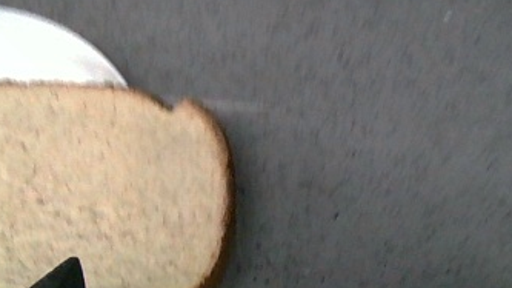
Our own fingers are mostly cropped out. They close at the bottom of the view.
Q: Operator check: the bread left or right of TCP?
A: left
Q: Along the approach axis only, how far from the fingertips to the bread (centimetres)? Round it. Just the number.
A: 13
